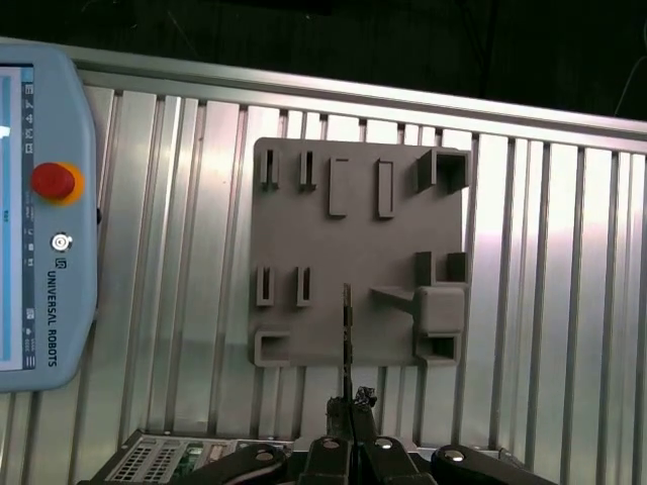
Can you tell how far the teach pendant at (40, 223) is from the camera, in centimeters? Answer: 33.2 centimeters
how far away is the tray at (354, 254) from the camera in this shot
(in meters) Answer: 0.385 meters
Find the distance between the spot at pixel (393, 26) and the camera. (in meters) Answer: 1.247 meters
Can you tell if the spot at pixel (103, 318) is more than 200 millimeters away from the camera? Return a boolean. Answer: true
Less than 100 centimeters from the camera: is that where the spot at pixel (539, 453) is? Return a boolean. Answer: true
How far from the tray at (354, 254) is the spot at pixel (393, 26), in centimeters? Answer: 112.6 centimeters
